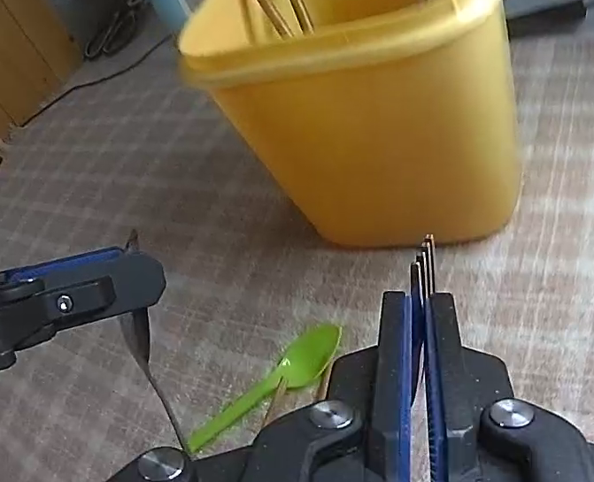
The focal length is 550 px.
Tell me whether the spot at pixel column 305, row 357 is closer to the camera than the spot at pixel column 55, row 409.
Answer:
yep
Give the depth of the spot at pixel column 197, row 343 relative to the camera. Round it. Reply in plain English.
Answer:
Depth: 0.32 m.
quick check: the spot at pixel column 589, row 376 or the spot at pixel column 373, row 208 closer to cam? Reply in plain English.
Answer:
The spot at pixel column 589, row 376.
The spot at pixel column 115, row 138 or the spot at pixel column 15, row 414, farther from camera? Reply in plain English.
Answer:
The spot at pixel column 115, row 138 is further away.
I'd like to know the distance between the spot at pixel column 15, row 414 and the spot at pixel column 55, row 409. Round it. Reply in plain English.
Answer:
Looks like 0.05 m.
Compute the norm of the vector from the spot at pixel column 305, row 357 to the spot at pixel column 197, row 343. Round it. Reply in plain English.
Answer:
I'd say 0.08 m.
